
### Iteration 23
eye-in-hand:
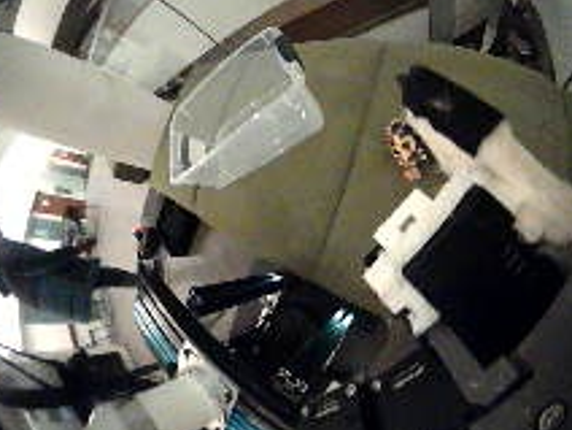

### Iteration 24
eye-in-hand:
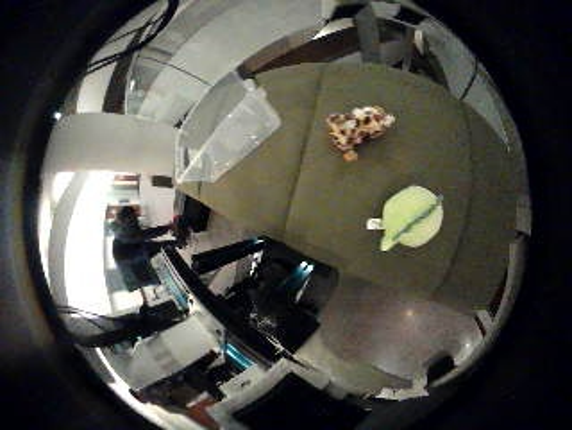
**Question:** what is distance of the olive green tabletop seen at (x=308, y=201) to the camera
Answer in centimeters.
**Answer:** 40.4 cm from the camera.

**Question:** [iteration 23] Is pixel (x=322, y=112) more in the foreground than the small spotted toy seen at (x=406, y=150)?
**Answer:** No

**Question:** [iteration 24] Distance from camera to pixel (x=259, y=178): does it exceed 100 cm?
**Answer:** No

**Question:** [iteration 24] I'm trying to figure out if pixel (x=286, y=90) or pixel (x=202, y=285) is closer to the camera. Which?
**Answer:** Pixel (x=202, y=285).

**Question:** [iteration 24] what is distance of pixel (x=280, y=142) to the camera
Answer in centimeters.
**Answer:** About 43.6 cm from the camera.

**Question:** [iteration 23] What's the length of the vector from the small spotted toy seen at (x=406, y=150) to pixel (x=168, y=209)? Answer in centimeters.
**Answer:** Around 176.0 cm.

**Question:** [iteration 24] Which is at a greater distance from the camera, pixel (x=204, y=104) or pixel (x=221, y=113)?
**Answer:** Pixel (x=221, y=113) is more distant.

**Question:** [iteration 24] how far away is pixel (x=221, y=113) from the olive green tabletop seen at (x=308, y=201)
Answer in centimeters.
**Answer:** About 56.7 cm, straight-line.

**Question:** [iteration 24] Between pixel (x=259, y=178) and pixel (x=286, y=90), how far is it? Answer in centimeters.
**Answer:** Close to 37.0 cm.

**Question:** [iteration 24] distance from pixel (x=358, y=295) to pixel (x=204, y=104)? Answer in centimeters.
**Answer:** 131.4 cm or so.

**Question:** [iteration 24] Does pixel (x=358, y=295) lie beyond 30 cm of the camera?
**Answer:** Yes

